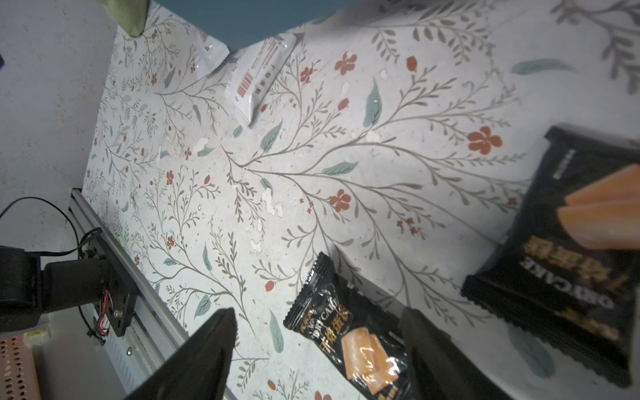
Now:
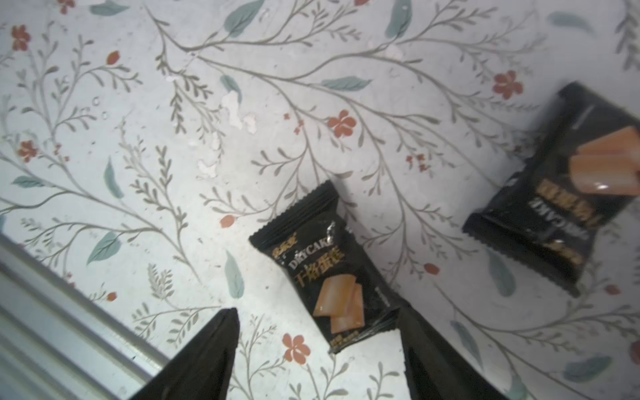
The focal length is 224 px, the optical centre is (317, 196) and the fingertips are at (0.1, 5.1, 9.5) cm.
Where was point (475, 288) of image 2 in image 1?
[500, 363]
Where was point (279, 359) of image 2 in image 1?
out of view
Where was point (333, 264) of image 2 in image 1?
[344, 322]
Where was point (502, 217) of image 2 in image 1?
[499, 280]
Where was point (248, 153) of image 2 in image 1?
[279, 232]
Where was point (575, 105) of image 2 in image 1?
[553, 152]
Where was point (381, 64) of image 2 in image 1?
[364, 148]
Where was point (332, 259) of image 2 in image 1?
[342, 318]
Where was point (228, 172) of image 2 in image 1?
[268, 247]
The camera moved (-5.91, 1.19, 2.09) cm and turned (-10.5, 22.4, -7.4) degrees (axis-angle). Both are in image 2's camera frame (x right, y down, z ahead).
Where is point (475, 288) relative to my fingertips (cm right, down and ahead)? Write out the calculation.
Match in image 1: (500, 363)
Lens distortion: small
Without the rotation = (500, 363) rotated by (10.5, -22.4, 7.4) degrees = (361, 296)
Disparity in x = 361 - 475 = -114 px
Pixels from centre = 361 - 317 = 44 px
Depth = (focal length * move right - pixels from centre * move ahead) / disparity = (224 * (-5.91) - 44 * 2.09) / (-114) = (-1323.84 - 91.96) / (-114) = -1415.8 / (-114) = 12.4 cm
Right of the camera ≈ 8.8 cm
Down from the camera ≈ 4.8 cm
From the fingertips = (right, down, depth) - fingertips = (8.8, 4.8, 12.4) - (0.1, 5.1, 9.5) = (8.7, -0.3, 2.9) cm
Between the fingers? no
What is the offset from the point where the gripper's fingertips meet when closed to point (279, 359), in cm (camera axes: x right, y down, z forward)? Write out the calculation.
Match in image 1: out of view, so can't triangulate
Depth by eye ≈ 14.3 cm
Right of the camera ≈ -2.4 cm
Down from the camera ≈ 9.7 cm
From the fingertips = (right, down, depth) - fingertips = (-2.4, 9.7, 14.3) - (0.1, 5.1, 9.5) = (-2.5, 4.6, 4.8) cm
Between the fingers? no
